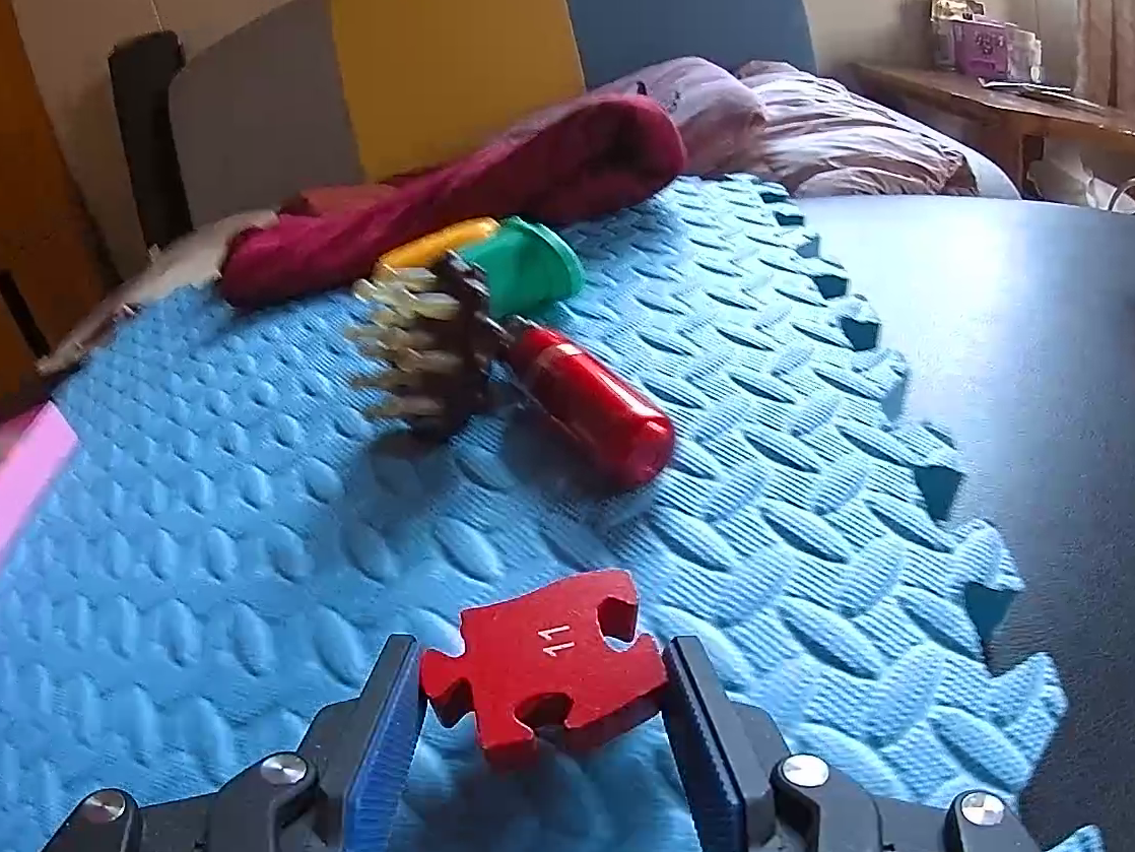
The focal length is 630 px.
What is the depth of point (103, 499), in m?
0.250
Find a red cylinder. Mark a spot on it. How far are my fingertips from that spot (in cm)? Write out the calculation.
Where the fingertips would meet: pixel (545, 656), depth ≈ 12.9 cm
Red cylinder: pixel (608, 418), depth ≈ 17.4 cm
Forward = object depth − fingertip depth = 17.4 − 12.9 = 4.5 cm
Right of the fingertips ≈ 1.8 cm
Down from the fingertips ≈ -5.5 cm
Distance = √(forward² + right² + down²) = √(4.5² + 1.8² + (-5.5)²) = 7.3 cm
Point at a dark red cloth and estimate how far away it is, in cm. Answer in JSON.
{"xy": [614, 152], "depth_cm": 32.4}
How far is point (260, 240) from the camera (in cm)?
37.5
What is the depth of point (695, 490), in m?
0.177
